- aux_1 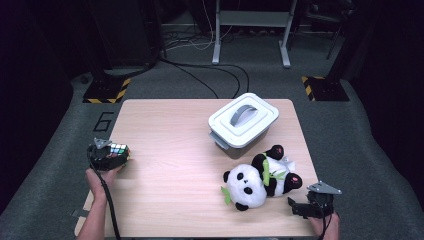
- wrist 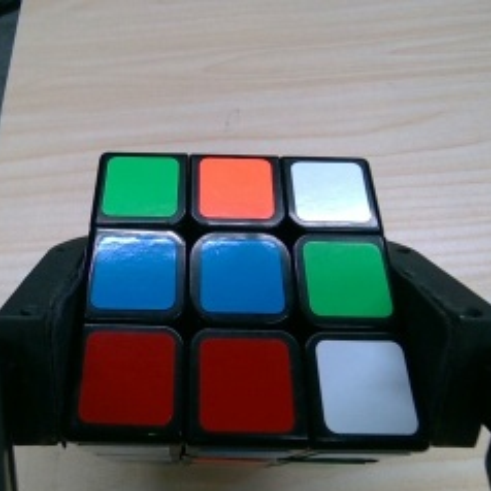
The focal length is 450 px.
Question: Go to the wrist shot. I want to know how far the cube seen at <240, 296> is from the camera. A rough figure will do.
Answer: 3 inches, roughly.

